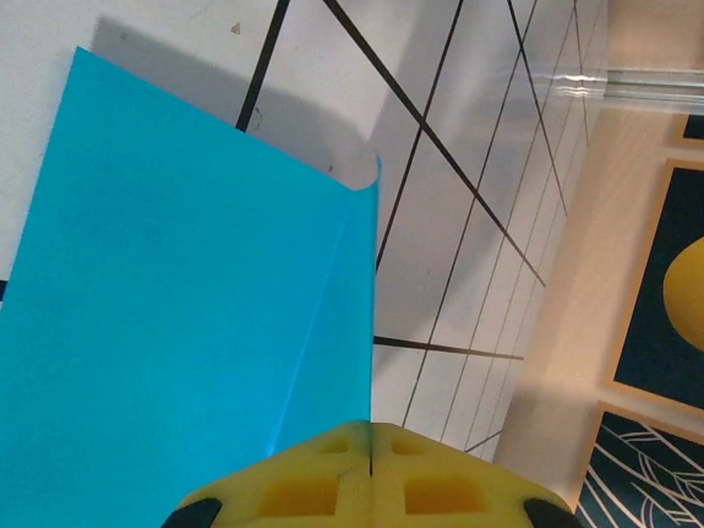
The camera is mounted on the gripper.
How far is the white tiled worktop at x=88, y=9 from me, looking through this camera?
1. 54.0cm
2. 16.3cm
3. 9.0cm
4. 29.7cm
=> 3.
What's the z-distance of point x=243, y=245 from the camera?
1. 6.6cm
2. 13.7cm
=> 2.
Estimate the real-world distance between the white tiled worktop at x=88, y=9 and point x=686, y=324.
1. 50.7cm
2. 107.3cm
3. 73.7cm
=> 3.
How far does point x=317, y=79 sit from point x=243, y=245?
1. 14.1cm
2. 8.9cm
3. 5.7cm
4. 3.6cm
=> 3.
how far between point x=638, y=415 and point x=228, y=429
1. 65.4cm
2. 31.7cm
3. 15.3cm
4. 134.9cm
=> 1.
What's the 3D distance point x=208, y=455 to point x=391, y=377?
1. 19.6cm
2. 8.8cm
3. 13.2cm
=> 3.
